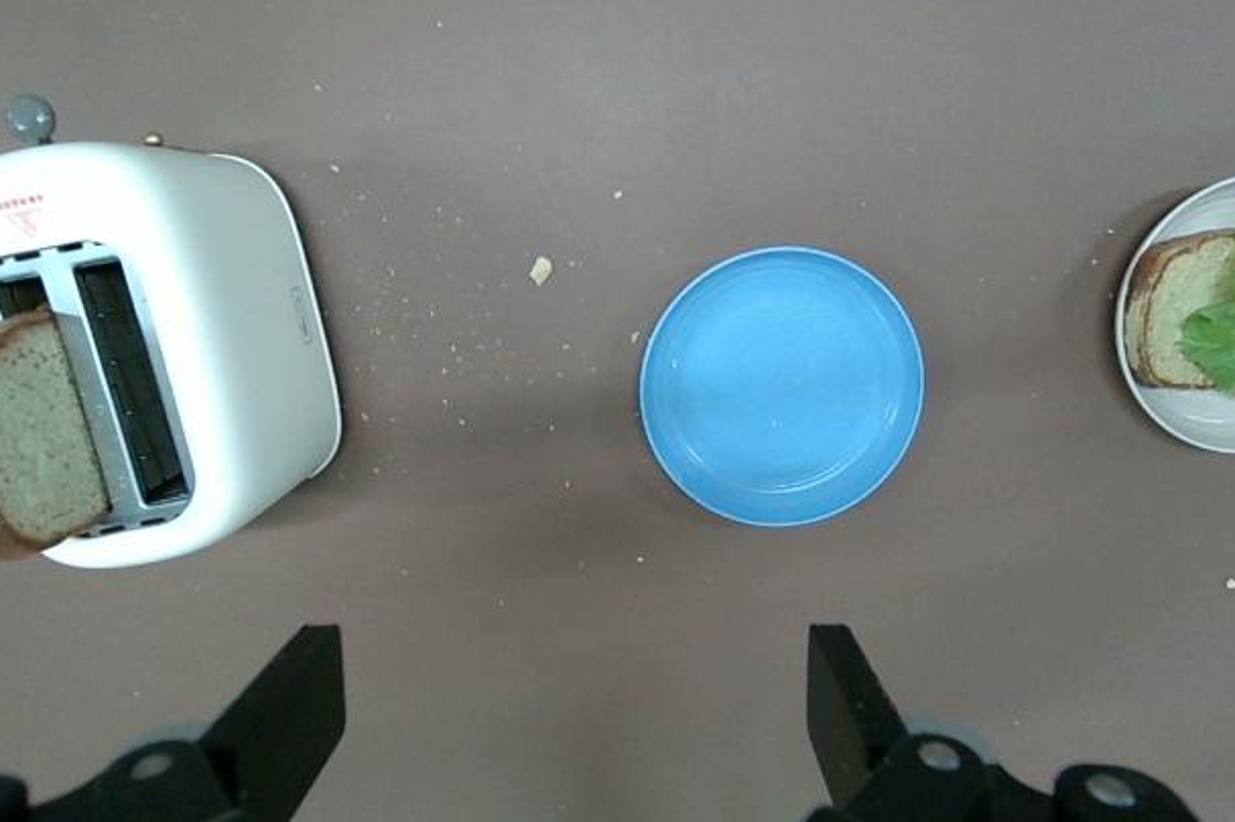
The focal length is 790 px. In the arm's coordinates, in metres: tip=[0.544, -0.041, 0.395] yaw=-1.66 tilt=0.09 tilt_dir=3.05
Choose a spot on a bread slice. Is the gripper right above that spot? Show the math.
Bread slice: pixel (37, 475)
Spot straight below the gripper: (613, 331)
Offset right in the picture ≈ -0.268 m
Offset up in the picture ≈ -0.030 m
Picture right, in the arm's axes = (cos(yaw), sin(yaw)) = (cos(-1.66), sin(-1.66)) = (-0.089, -0.996)
Picture up, in the arm's axes = (-sin(yaw), cos(yaw)) = (0.996, -0.089)
Move = offset right × picture right + offset up × picture up = -0.268 × (-0.089, -0.996) + (-0.030) × (0.996, -0.089) = (-0.006, 0.270) m
New position = tip + move = (0.544, -0.041) + (-0.006, 0.270) = (0.538, 0.229) m
Length of the move = √((-0.006)² + 0.270²) = 0.270 m
Lined up (within 0.02 m)? 0.270 ≥ 0.02, so no
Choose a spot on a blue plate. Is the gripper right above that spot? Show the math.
Blue plate: pixel (781, 376)
Spot straight below the gripper: (613, 331)
Offset right in the picture ≈ 0.119 m
Offset up in the picture ≈ -0.035 m
Picture right, in the arm's axes = (cos(yaw), sin(yaw)) = (cos(-1.66), sin(-1.66)) = (-0.089, -0.996)
Picture up, in the arm's axes = (-sin(yaw), cos(yaw)) = (0.996, -0.089)
Move = offset right × picture right + offset up × picture up = 0.119 × (-0.089, -0.996) + (-0.035) × (0.996, -0.089) = (-0.045, -0.115) m
New position = tip + move = (0.544, -0.041) + (-0.045, -0.115) = (0.499, -0.156) m
Length of the move = √((-0.045)² + (-0.115)²) = 0.123 m
Lined up (within 0.02 m)? 0.123 ≥ 0.02, so no
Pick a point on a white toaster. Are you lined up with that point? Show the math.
White toaster: pixel (163, 254)
Spot straight below the gripper: (613, 331)
Offset right in the picture ≈ -0.221 m
Offset up in the picture ≈ 0.070 m
Picture right, in the arm's axes = (cos(yaw), sin(yaw)) = (cos(-1.66), sin(-1.66)) = (-0.089, -0.996)
Picture up, in the arm's axes = (-sin(yaw), cos(yaw)) = (0.996, -0.089)
Move = offset right × picture right + offset up × picture up = -0.221 × (-0.089, -0.996) + 0.070 × (0.996, -0.089) = (0.089, 0.214) m
New position = tip + move = (0.544, -0.041) + (0.089, 0.214) = (0.633, 0.173) m
Length of the move = √(0.089² + 0.214²) = 0.232 m
Lined up (within 0.02 m)? 0.232 ≥ 0.02, so no
